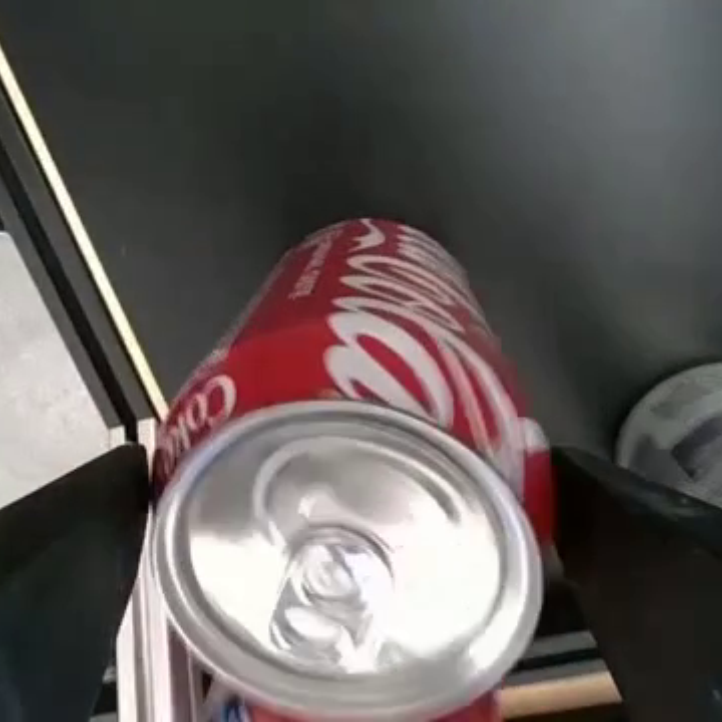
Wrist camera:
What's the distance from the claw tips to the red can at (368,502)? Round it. 3 centimeters
